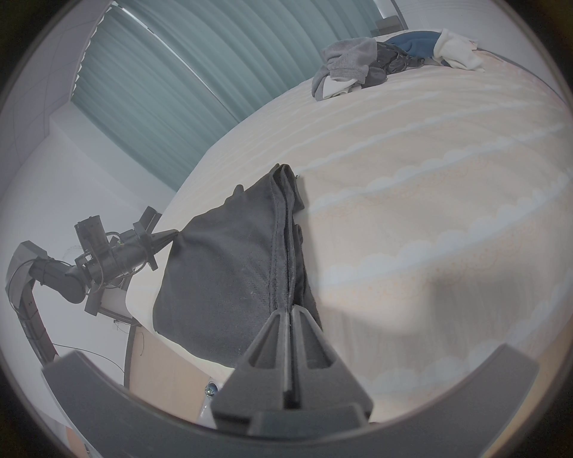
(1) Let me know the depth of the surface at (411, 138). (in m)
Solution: 0.129 meters.
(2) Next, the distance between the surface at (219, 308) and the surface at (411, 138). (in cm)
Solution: 28.0 centimeters.
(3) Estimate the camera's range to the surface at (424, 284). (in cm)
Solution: 7.3 centimeters.
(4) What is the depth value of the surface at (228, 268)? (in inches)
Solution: 6.3 inches.
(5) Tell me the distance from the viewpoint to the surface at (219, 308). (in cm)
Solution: 14.1 centimeters.
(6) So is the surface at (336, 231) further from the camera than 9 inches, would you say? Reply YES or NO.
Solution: NO.
